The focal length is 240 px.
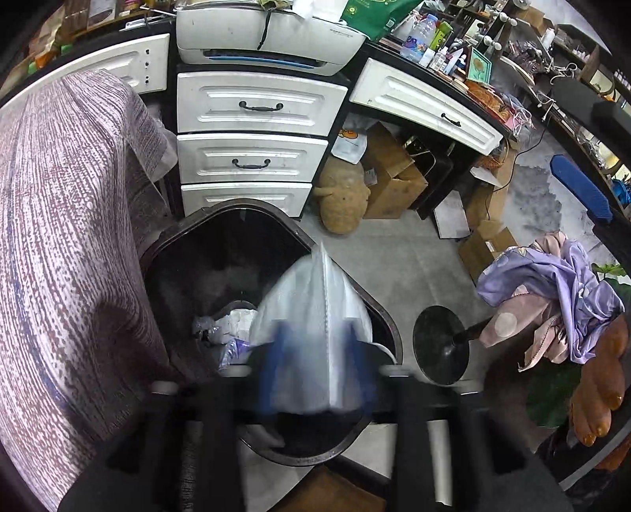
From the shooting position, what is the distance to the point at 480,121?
0.655 meters

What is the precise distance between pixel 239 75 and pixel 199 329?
55.8cm

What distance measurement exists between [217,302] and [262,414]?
433 millimetres

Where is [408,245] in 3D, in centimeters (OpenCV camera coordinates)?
(45.4, -9.2, 113.7)

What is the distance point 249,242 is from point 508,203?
161.9 cm

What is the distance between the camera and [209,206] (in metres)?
0.724

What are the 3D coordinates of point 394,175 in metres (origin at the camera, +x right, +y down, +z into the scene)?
(0.319, -0.363, 0.904)

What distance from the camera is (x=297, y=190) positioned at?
2.580 feet

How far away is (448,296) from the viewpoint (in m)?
1.065

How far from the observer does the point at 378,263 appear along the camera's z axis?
1014mm

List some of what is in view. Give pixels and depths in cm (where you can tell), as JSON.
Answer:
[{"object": "white mask", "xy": [316, 299]}, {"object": "bin", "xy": [389, 319], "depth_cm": 26.9}]

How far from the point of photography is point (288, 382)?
3.80 inches

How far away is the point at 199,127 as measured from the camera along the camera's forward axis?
0.492 m

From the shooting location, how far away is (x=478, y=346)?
38.10 inches

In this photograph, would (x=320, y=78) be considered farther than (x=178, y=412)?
Yes

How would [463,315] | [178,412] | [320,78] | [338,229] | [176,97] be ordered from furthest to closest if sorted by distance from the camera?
[463,315] > [338,229] > [320,78] > [176,97] > [178,412]

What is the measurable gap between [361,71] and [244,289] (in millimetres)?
605

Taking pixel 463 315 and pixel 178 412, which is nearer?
pixel 178 412
